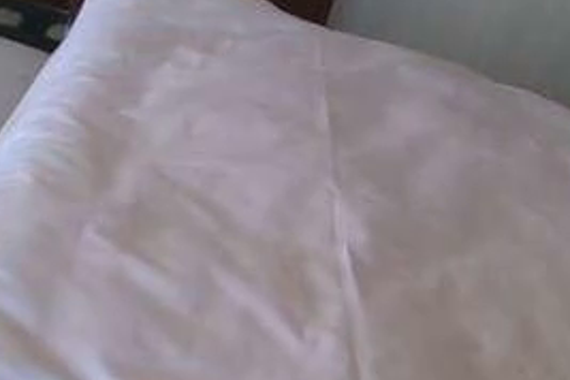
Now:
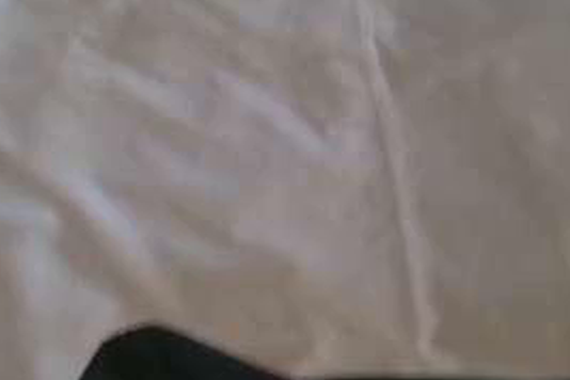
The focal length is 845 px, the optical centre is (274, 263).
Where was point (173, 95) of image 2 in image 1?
[173, 286]
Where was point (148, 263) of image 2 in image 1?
out of view
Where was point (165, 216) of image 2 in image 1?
out of view
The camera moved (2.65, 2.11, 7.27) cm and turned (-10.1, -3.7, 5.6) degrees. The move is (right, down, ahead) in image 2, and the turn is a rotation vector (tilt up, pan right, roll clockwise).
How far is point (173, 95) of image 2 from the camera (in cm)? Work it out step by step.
Match in image 1: (173, 286)
Lens distortion: small
With the camera's turn undone = (173, 286) rotated by (10.1, 3.7, -5.6) degrees = (223, 144)
Shift in x = 223 - 173 = 50 px
Pixels from centre = 223 - 274 = -51 px
Depth = (focal length · move right - pixels from centre · move ahead) / shift = (845 · 2.65 - (-51) · 7.27) / 50 = (2239.25 - (-370.77)) / 50 = 2610.02 / 50 = 52.2 cm
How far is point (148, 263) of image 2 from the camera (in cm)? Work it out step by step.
Match in image 1: out of view, so can't triangulate
Estimated depth ≈ 40.3 cm
